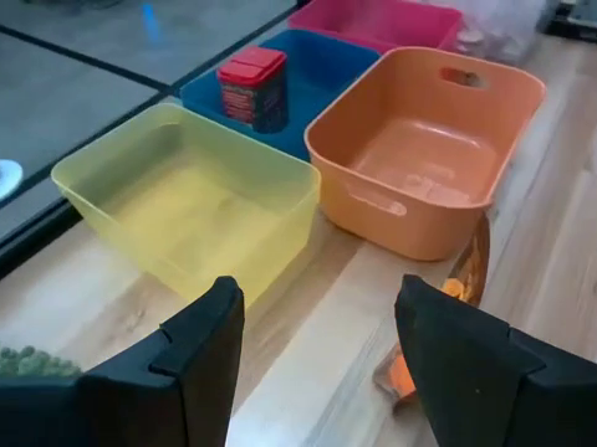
Prompt: Who's closer to the camera, the point at 61,67 or the point at 103,124?
Response: the point at 103,124

Prompt: Which has more distance from the camera: the point at 124,83 or the point at 88,133?
Response: the point at 124,83

Prompt: Could you check if the point at 3,127 is closer to the camera than 0.8 m?
Response: no

Prompt: Depth comparison between the point at 3,179 and the point at 499,119: which is farther?
Response: the point at 3,179

Prompt: What's the 3D distance the point at 3,127 to the point at 103,124? Give it in metres. Round it.
Response: about 0.5 m

Prompt: Any idea how far the point at 499,119 is from the point at 3,179? Give it in metres. Round it.
Response: about 1.9 m

Prompt: I'm wondering how far the point at 124,83 is from the point at 88,133. Give it in metres. Round it.
Response: about 0.5 m

